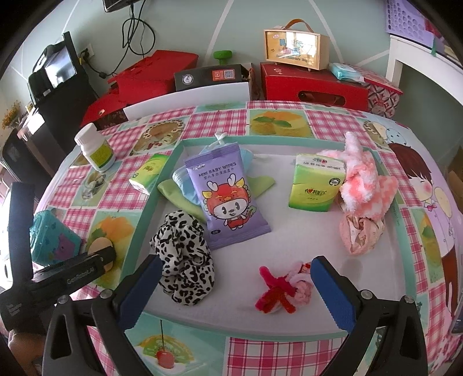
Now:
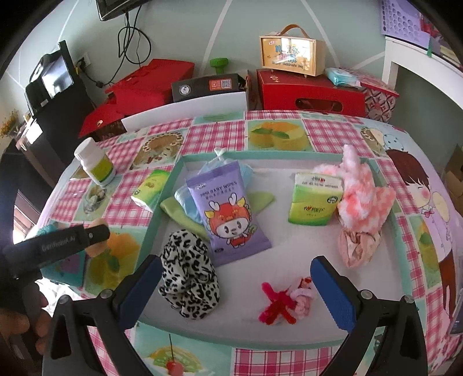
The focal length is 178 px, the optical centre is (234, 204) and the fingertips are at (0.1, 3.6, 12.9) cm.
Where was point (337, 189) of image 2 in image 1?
[339, 171]
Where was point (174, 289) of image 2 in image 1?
[167, 271]
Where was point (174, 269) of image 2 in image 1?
[167, 249]
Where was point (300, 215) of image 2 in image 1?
[301, 199]
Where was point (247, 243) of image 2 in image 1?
[245, 225]
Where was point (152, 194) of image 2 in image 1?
[150, 177]
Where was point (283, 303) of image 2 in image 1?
[282, 289]
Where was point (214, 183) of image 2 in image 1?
[213, 163]
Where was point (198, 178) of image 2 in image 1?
[197, 159]
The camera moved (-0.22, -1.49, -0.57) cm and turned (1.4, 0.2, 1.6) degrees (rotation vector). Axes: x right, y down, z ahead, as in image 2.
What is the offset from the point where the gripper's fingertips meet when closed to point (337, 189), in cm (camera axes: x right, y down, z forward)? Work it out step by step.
In image 1: (339, 171)
Lens distortion: too large to triangulate
Depth by eye ≈ 14.0 cm
Right of the camera ≈ 9.2 cm
Down from the camera ≈ -1.3 cm
Offset = (right, down, depth) − fingertips = (9.2, -1.3, 14.0) − (0.1, 3.6, 12.9) = (9.1, -4.9, 1.1) cm
Would closing now pinch that exact spot? no
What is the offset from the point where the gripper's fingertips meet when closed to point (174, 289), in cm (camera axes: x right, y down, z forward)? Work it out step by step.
In image 1: (167, 271)
Lens distortion: too large to triangulate
Depth by eye ≈ 13.6 cm
Right of the camera ≈ -5.2 cm
Down from the camera ≈ 7.5 cm
Offset = (right, down, depth) − fingertips = (-5.2, 7.5, 13.6) − (0.1, 3.6, 12.9) = (-5.3, 3.9, 0.7) cm
Would closing now pinch that exact spot? no
